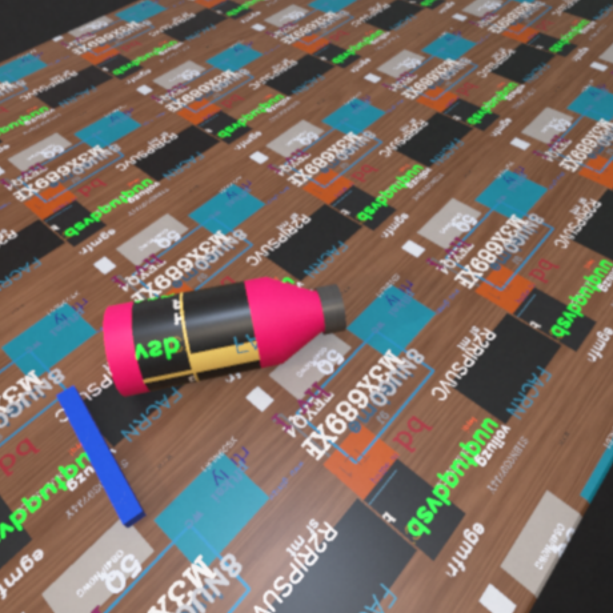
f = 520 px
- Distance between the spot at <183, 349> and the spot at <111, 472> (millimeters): 77 millimeters
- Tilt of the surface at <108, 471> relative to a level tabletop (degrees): 1 deg
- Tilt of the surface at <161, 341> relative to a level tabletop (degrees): 33 deg
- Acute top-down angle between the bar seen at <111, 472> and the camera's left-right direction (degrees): 53 deg
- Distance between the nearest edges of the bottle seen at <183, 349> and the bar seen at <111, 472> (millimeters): 23 millimeters
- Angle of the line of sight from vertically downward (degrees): 35 deg
